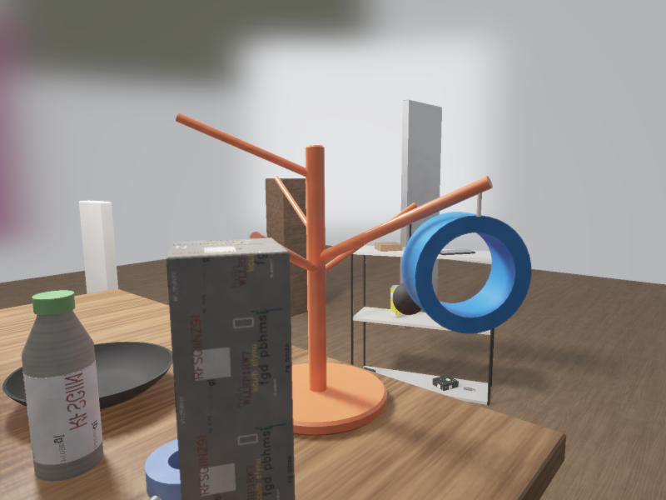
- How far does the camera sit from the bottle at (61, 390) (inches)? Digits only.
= 14.8
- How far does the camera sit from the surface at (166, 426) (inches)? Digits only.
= 18.4
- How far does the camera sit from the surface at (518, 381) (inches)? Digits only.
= 82.1
